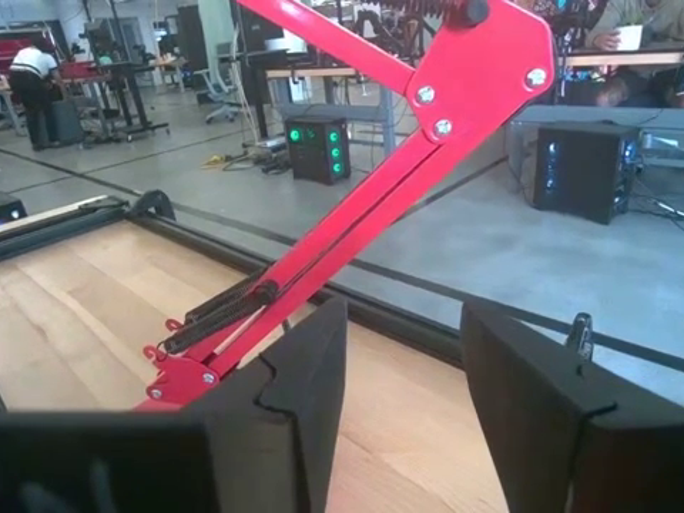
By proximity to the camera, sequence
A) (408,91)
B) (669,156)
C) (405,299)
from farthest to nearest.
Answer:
1. (669,156)
2. (405,299)
3. (408,91)

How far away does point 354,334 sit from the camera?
0.425 m

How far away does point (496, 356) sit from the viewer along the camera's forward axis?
0.084m

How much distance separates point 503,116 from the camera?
6.96 inches

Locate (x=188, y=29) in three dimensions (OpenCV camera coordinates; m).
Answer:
(-1.513, -2.250, 4.620)

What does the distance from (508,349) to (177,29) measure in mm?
5355

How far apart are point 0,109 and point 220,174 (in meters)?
2.584

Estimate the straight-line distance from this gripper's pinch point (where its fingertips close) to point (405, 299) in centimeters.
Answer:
212.5

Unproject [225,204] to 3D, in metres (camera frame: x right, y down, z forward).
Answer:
(-0.859, -0.386, 3.477)

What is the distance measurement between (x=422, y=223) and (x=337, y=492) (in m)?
2.826

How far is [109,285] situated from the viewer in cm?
58.7

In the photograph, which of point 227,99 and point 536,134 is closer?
point 536,134

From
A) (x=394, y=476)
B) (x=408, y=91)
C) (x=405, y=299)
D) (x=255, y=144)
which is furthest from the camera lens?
(x=255, y=144)

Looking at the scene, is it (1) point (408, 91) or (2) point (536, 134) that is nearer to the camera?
(1) point (408, 91)

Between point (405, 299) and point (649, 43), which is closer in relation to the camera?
point (405, 299)

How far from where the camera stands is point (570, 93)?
310.8 cm

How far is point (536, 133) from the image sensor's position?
299.1cm

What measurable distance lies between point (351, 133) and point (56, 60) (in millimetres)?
3149

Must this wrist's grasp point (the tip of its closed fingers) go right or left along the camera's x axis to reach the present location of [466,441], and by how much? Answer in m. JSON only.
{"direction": "right", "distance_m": 0.064}

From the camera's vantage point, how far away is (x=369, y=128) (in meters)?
3.741

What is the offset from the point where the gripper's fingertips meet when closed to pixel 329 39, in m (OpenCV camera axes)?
(-0.020, -0.107, 0.080)

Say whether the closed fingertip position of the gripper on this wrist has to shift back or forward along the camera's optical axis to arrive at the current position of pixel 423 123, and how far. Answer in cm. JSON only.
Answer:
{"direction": "forward", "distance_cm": 7.7}

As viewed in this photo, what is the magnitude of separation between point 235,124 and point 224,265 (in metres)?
4.666

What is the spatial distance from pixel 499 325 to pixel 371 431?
249 millimetres

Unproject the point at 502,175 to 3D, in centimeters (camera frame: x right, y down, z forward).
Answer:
(128.3, -64.4, 364.1)

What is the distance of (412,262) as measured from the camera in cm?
254.7

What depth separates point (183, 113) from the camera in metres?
5.118
